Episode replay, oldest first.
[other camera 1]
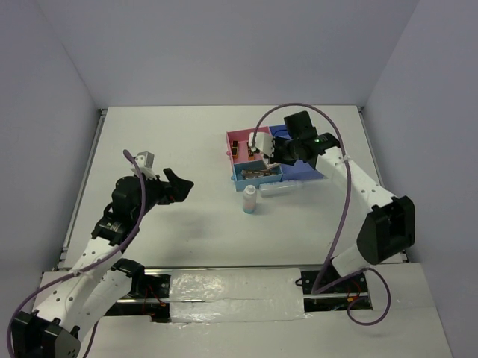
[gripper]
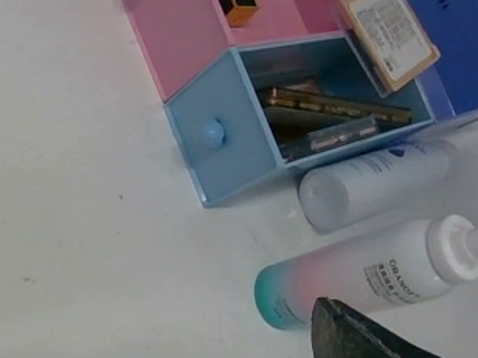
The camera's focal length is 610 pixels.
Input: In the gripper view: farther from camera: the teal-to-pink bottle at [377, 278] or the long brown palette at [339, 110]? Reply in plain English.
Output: The long brown palette is more distant.
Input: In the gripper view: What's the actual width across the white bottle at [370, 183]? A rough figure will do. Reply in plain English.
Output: The white bottle at [370, 183]: about 4 centimeters.
